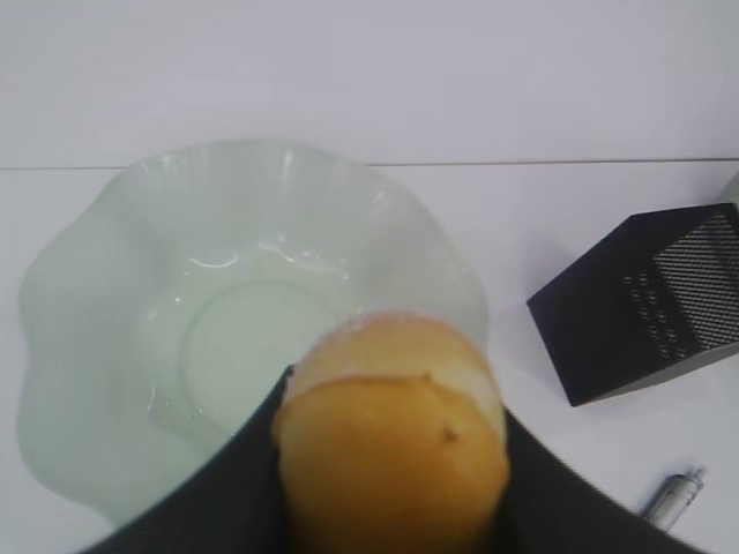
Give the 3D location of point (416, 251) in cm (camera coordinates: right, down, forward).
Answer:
(2.5, -0.4, 31.3)

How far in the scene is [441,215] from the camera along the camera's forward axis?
0.392 m

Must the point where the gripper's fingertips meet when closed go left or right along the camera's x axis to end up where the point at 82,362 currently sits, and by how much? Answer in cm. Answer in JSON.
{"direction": "left", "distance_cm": 13.3}

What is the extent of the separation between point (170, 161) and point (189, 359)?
0.104 meters

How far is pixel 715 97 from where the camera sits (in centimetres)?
54.1

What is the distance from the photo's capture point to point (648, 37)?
0.561 metres

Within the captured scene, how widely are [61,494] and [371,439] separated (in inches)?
9.61

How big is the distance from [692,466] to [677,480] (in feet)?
0.073

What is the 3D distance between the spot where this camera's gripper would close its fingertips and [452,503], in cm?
4.6

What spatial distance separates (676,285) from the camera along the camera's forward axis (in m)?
0.275

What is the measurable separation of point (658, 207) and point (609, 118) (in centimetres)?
9.1

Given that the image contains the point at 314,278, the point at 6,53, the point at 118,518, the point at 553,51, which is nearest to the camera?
the point at 118,518

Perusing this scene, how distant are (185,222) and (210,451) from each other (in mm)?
120

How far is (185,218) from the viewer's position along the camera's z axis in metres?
0.308

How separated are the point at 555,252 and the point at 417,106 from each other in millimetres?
151

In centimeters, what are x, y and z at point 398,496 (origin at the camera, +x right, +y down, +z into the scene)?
(0.4, 3.1, 7.5)

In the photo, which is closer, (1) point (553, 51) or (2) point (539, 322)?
(2) point (539, 322)

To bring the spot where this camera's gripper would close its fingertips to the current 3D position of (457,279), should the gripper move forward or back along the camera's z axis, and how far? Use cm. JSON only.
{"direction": "forward", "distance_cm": 18.4}

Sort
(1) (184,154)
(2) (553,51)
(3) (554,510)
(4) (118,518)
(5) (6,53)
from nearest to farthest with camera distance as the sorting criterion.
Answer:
(3) (554,510) → (4) (118,518) → (1) (184,154) → (5) (6,53) → (2) (553,51)

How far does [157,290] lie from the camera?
306 mm

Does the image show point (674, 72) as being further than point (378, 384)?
Yes

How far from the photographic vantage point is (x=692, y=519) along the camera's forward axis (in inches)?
12.94

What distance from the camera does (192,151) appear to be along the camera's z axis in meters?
0.300

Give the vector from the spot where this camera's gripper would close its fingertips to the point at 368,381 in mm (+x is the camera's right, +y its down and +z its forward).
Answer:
(-3, -15, -44)

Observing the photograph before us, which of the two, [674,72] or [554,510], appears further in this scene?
[674,72]

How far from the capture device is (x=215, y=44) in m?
0.416

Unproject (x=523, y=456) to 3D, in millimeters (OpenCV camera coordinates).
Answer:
(22, 29, 84)
